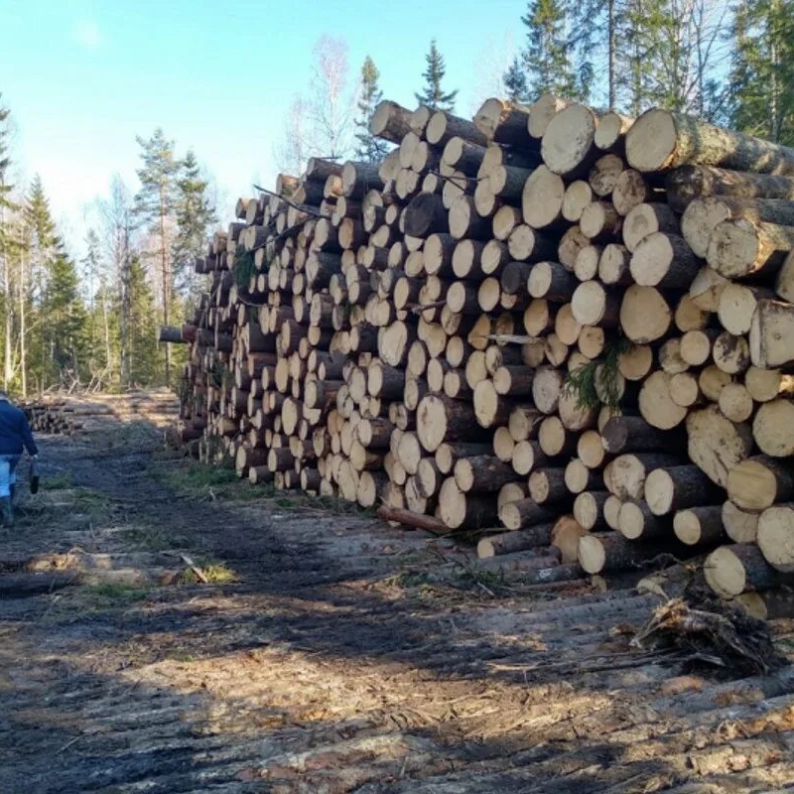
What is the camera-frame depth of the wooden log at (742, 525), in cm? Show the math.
Opposite edges: (734, 504), (734, 542)
Real size across the line of sight ≈ 27.1 cm
Size in the image = 542 − 504 = 38 px
Focal length ≈ 770 px
Depth = focal length × real size / size in the image = 770 × 27.1 / 38 = 549.1 cm
